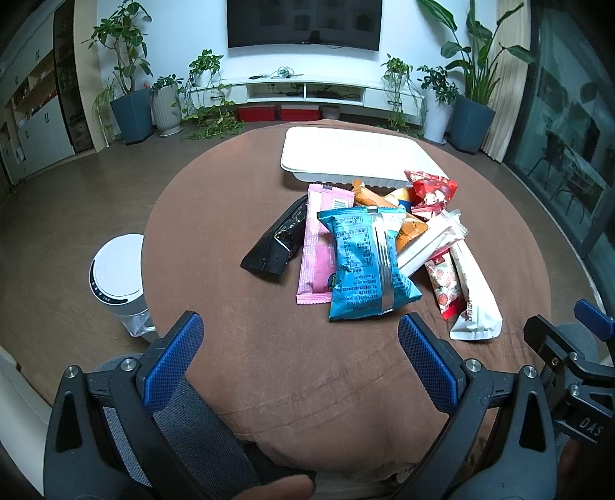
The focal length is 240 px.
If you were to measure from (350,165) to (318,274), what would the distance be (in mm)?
312

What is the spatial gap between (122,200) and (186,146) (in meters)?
0.800

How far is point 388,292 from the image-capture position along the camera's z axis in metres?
0.191

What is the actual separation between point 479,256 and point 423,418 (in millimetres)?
251

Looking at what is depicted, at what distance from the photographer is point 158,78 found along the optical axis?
5.544ft

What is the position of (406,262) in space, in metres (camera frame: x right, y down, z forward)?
(0.109, 0.017, 0.231)

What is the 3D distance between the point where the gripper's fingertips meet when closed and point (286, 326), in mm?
89

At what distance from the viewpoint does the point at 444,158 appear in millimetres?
504

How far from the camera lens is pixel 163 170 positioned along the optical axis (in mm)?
1560

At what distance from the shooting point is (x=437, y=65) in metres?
1.629

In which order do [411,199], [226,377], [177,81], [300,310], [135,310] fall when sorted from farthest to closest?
[177,81]
[135,310]
[411,199]
[300,310]
[226,377]

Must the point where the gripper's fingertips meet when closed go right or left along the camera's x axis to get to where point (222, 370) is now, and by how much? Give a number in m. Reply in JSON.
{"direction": "left", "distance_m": 0.068}

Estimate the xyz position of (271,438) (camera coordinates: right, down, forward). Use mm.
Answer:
(-24, 149, 139)

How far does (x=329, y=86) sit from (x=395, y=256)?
93.74 inches

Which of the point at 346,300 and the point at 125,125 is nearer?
the point at 346,300

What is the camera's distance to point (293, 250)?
25.0 centimetres

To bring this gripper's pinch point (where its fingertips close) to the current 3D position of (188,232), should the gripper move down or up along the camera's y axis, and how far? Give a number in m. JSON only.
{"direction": "up", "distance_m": 0.054}

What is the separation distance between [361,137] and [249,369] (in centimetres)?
49.8

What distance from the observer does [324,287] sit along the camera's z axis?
8.84 inches

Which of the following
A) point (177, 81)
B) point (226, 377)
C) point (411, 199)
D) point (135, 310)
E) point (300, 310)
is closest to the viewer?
point (226, 377)

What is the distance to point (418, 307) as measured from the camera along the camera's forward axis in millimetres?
227

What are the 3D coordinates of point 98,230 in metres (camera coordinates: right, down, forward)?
(-1.326, -0.104, 1.120)

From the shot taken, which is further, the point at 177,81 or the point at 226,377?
the point at 177,81

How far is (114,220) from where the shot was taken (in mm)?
1182

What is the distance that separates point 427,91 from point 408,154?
6.949ft

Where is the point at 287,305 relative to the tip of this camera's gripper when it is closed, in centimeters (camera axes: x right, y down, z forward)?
(-1.4, 2.2, 9.4)

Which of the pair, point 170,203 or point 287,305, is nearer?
point 287,305
